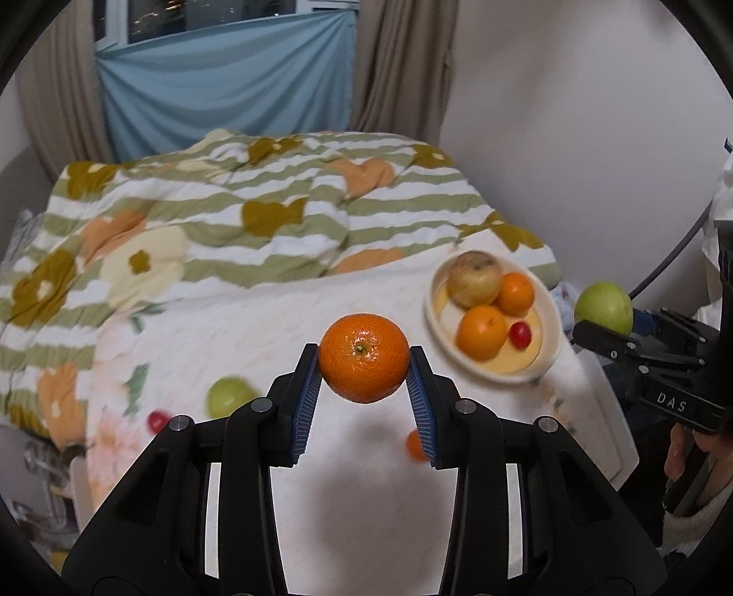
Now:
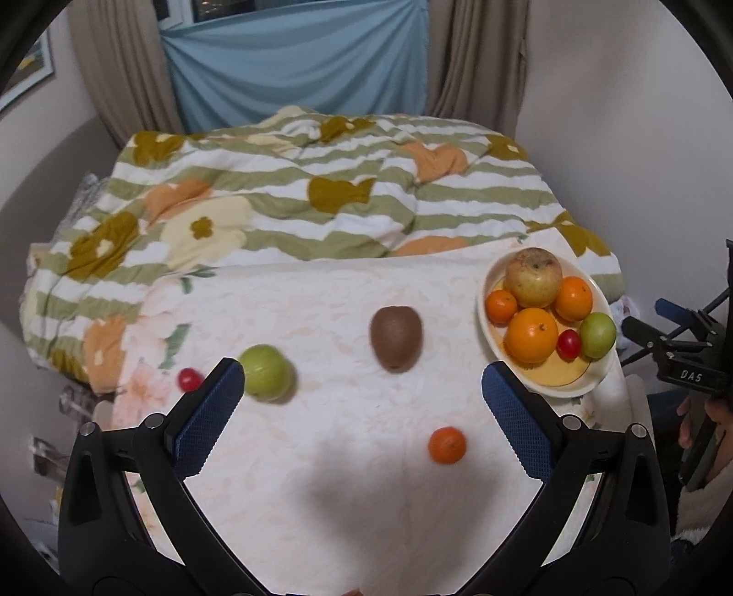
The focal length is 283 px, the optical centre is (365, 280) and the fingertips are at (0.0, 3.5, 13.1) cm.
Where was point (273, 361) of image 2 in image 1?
[242, 391]
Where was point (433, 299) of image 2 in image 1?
[383, 310]
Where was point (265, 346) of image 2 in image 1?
[231, 377]
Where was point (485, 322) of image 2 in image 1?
[437, 325]
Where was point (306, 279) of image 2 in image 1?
[257, 305]
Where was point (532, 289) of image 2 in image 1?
[476, 289]
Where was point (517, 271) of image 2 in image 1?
[459, 274]
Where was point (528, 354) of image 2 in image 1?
[481, 348]
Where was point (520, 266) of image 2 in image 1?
[461, 269]
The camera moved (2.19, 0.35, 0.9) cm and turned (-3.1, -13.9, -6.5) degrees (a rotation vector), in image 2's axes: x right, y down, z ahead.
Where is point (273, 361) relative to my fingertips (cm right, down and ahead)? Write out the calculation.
Same point in image 1: (242, 391)
Lens distortion: too large to triangulate
Estimated depth ≈ 23.6 cm
Right of the camera ≈ -8.2 cm
Down from the camera ≈ 7.2 cm
Offset = (right, down, depth) - fingertips = (-8.2, 7.2, 23.6) - (0.0, 3.5, 13.1) = (-8.2, 3.7, 10.5) cm
Would closing now pinch that exact spot? no
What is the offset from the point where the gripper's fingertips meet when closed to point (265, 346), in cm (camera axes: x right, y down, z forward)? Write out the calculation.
Same point in image 1: (231, 377)
Lens distortion: too large to triangulate
Estimated depth ≈ 24.8 cm
Right of the camera ≈ -9.4 cm
Down from the camera ≈ 6.2 cm
Offset = (right, down, depth) - fingertips = (-9.4, 6.2, 24.8) - (0.0, 3.5, 13.1) = (-9.4, 2.7, 11.7) cm
Would closing now pinch that exact spot? no
